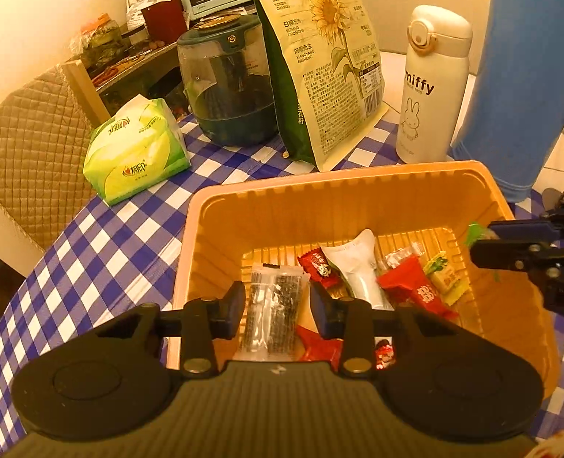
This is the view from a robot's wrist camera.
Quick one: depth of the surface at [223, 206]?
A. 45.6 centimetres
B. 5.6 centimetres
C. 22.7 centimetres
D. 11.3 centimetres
C.
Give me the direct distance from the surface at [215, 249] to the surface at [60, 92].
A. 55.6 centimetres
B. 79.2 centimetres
B.
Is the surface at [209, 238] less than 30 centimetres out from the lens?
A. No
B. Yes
B.
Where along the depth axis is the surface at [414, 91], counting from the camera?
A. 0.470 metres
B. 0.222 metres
B.
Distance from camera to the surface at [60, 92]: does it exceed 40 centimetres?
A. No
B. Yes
B.
